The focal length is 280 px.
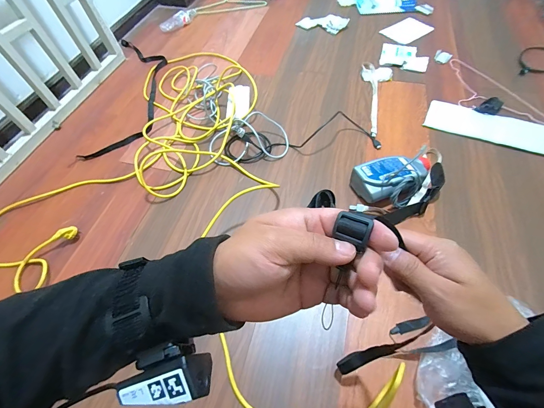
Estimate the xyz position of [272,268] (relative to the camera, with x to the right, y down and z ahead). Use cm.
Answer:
(0.0, 4.2, 18.3)

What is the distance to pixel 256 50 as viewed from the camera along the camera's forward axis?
3.986 feet

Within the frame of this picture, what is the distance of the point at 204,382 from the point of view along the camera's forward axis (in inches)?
8.17

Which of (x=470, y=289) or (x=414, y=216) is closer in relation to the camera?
(x=470, y=289)

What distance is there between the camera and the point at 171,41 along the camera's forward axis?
1.30 m

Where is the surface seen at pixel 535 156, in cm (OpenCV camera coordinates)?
(78.5, -14.0, 84.5)

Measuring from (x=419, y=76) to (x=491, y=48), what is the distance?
0.38 meters

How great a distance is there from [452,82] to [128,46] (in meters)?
1.34

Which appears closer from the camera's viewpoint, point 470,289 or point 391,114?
point 470,289

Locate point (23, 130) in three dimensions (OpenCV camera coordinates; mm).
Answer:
(-800, -236, 915)

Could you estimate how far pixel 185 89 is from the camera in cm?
104.8

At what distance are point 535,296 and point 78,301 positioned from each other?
830mm

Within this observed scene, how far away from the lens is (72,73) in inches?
40.49

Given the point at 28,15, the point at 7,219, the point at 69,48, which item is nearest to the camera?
the point at 7,219

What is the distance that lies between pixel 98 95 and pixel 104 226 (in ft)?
1.97

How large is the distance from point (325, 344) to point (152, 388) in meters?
0.45

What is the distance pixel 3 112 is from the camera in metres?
0.86

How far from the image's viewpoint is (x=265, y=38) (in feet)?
4.19

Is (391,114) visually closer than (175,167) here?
No

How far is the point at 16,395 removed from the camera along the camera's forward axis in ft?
0.62

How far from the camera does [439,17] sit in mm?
1291

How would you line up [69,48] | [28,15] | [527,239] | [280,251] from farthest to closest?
[69,48]
[28,15]
[527,239]
[280,251]

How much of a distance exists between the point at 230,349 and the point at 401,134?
0.79 meters
